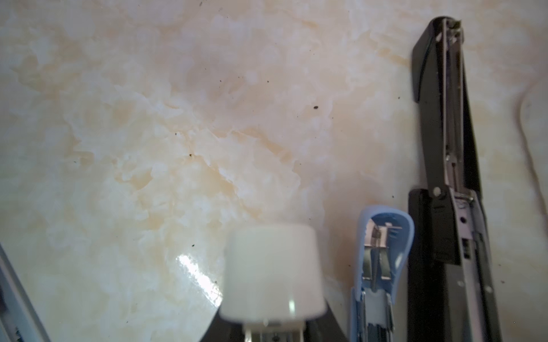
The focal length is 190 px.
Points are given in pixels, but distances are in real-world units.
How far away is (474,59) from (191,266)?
0.987 feet

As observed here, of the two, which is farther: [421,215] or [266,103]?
[266,103]

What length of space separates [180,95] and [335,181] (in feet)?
0.54

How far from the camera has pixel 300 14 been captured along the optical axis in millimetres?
207

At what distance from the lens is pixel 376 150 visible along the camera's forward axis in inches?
6.33

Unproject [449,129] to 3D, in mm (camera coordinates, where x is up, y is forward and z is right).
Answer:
(28, 134, 124)

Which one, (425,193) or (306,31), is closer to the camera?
(425,193)

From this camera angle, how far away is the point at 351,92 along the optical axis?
17.7 centimetres

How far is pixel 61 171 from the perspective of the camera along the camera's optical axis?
176 millimetres

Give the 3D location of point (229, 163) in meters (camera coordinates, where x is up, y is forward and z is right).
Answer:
(0.006, 0.167, -0.037)

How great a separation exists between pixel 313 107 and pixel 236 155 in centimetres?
8.1

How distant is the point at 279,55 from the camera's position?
19.4cm

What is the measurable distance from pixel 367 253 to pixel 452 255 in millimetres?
47

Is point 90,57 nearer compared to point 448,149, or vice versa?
point 448,149

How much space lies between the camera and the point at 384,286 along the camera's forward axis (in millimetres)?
120

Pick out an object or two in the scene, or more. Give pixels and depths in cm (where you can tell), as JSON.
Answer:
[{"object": "black stapler", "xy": [447, 148], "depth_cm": 13.2}, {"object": "white stapler", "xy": [273, 266]}, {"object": "smaller light-blue stapler", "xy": [382, 266], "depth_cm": 11.9}]

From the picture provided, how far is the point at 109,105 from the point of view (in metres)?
0.19

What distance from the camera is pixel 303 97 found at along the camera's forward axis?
0.18 m
